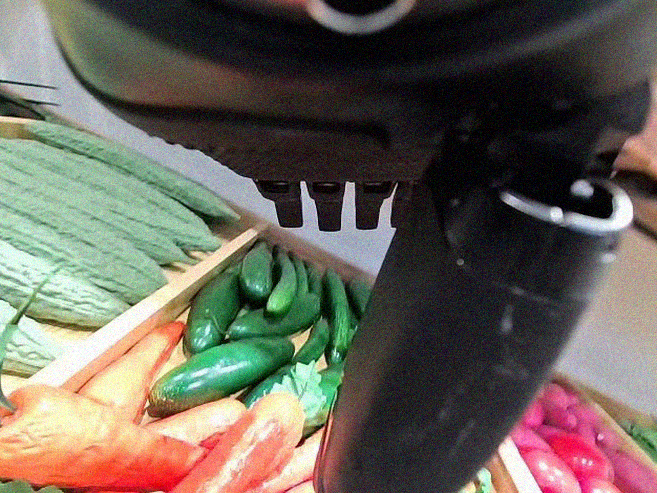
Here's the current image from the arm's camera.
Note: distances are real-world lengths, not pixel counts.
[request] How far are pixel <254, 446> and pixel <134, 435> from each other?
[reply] approx 6.5 centimetres
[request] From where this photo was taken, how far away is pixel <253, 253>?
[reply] The depth is 45.9 centimetres.
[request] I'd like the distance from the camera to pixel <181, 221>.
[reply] Pixel <181, 221> sits about 45.9 centimetres away.
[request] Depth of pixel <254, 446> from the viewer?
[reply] The depth is 19.0 centimetres.
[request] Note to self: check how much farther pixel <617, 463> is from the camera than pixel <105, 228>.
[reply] It's 7.4 centimetres farther away.
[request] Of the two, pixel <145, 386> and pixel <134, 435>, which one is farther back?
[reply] Pixel <145, 386> is the more distant one.
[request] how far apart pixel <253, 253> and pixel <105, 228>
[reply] Estimated: 17.0 centimetres.
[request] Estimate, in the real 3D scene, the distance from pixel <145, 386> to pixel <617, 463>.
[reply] Around 66.5 centimetres, point to point.
